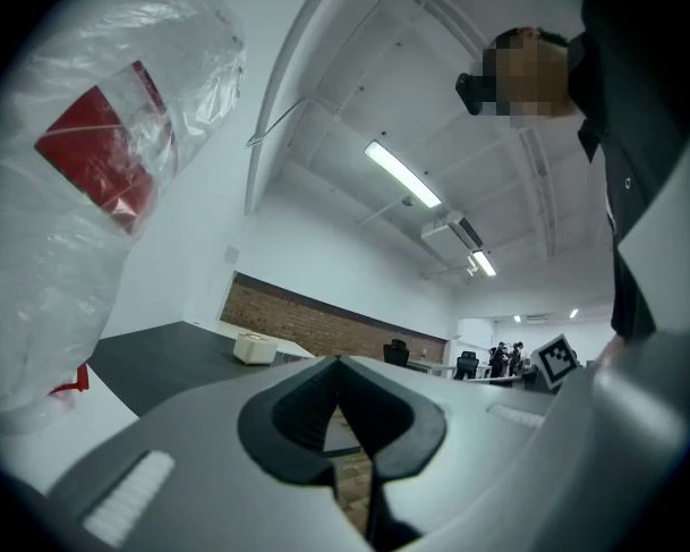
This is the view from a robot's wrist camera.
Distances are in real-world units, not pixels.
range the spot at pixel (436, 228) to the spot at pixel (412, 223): 2.4 feet.
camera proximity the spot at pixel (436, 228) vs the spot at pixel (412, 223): The spot at pixel (436, 228).
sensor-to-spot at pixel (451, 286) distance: 15.9 feet.
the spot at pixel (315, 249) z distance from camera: 8.5 feet.
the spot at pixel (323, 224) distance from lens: 9.0 feet.
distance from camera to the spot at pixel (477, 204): 7.5 feet.
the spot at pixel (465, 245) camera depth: 8.2 feet.
